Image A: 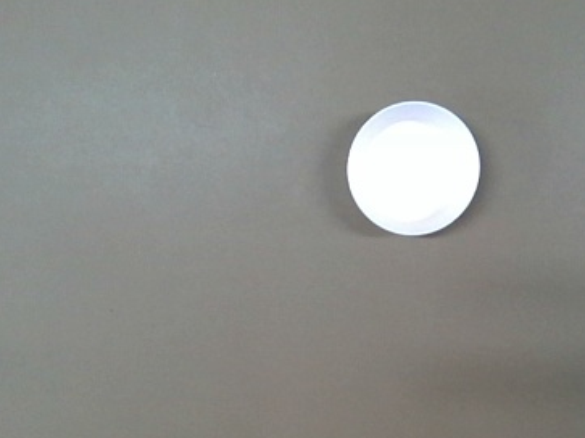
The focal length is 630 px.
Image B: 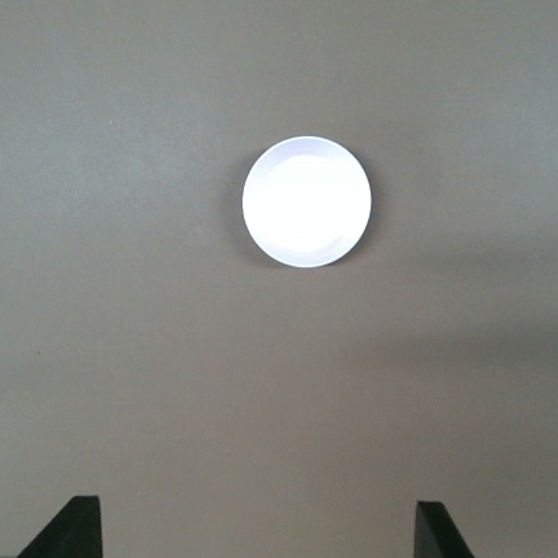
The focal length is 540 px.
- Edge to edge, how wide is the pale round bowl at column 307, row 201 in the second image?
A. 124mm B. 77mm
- A.
